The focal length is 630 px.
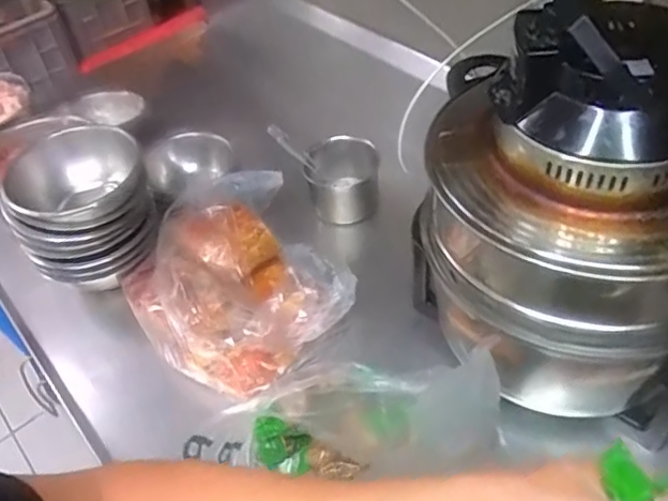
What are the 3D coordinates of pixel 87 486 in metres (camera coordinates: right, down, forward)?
(-0.150, 0.143, 0.379)

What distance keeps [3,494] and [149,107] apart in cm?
95.1

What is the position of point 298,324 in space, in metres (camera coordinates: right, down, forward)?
(-0.043, 0.089, 0.747)

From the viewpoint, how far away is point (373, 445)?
2.051 ft

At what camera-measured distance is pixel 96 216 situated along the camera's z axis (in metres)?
0.759

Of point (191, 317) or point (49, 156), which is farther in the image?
point (49, 156)

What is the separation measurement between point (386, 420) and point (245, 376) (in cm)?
19.7

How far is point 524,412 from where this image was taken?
70.5cm

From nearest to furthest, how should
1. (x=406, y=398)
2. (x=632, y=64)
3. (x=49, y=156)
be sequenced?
(x=632, y=64), (x=406, y=398), (x=49, y=156)

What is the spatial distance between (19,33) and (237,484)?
2398 mm

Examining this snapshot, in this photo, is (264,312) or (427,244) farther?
(264,312)

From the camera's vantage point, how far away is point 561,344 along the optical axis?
586 millimetres

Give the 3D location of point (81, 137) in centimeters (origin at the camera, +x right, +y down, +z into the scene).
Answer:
(-32.7, -14.6, 81.3)

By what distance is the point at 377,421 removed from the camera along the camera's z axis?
61.4 cm

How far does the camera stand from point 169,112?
3.881 ft

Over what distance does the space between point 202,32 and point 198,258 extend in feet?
2.852

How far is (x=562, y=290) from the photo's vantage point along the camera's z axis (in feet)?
2.057

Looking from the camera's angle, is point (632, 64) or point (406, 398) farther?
point (406, 398)

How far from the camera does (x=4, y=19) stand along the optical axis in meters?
2.250

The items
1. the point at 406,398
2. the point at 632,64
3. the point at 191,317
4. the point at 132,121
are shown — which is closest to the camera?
the point at 632,64

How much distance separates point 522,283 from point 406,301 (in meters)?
0.217

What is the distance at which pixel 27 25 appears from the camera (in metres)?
2.234

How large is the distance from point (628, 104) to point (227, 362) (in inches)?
19.75
